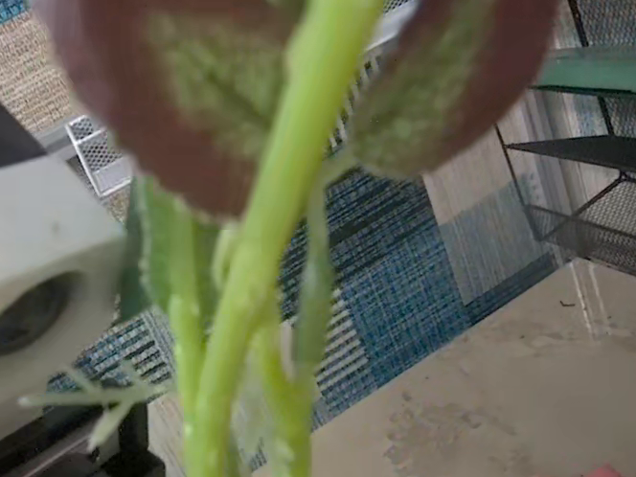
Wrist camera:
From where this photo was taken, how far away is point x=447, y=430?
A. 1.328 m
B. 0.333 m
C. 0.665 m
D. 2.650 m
C
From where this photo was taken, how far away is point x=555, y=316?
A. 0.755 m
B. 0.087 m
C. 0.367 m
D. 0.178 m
A
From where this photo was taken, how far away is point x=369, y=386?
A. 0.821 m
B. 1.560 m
A
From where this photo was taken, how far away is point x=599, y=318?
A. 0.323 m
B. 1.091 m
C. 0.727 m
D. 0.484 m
C
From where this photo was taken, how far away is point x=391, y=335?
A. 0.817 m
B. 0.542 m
A
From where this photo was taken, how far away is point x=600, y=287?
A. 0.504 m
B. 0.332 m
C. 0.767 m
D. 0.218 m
C
